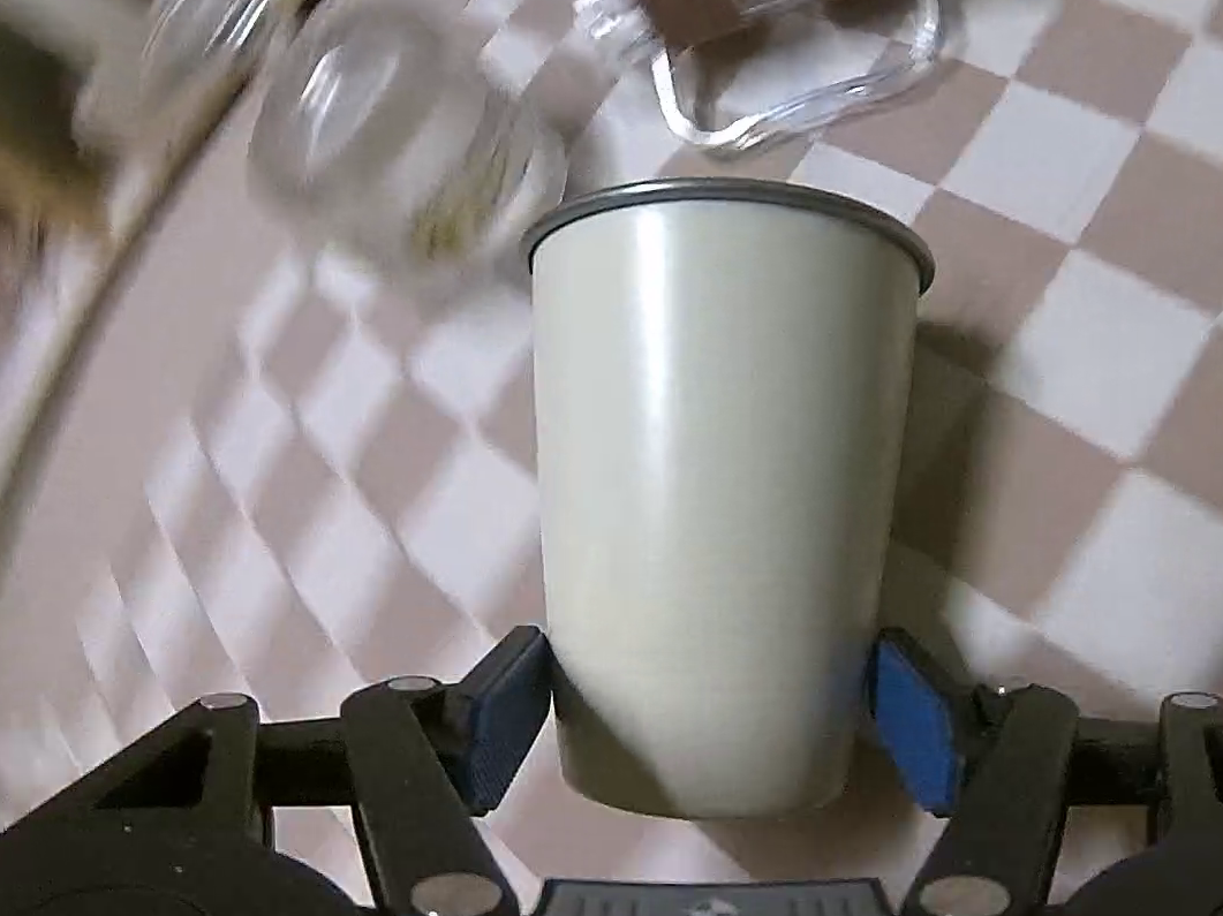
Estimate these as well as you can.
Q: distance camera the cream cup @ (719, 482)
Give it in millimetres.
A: That's 122 mm.
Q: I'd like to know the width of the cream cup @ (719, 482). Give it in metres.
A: It measures about 0.057 m.
